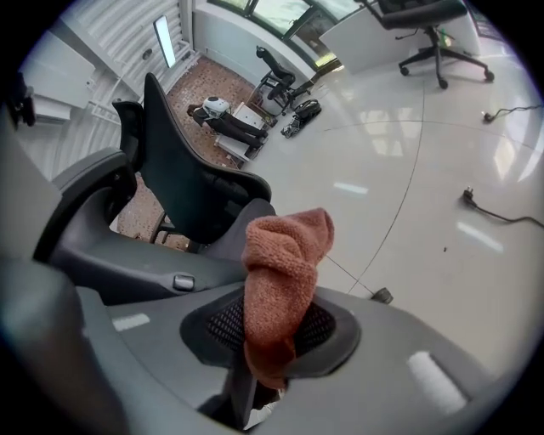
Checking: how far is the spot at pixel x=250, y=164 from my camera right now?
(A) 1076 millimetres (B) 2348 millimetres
(B) 2348 millimetres

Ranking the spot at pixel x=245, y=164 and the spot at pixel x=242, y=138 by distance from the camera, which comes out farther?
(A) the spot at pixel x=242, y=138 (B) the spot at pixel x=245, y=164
(B) the spot at pixel x=245, y=164

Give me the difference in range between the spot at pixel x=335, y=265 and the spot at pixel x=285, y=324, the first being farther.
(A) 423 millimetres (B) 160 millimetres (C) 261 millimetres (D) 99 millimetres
(A) 423 millimetres

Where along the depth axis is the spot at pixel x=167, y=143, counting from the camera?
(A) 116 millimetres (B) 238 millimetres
(B) 238 millimetres

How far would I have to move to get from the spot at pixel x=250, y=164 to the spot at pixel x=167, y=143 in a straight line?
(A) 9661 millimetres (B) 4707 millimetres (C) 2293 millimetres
(C) 2293 millimetres

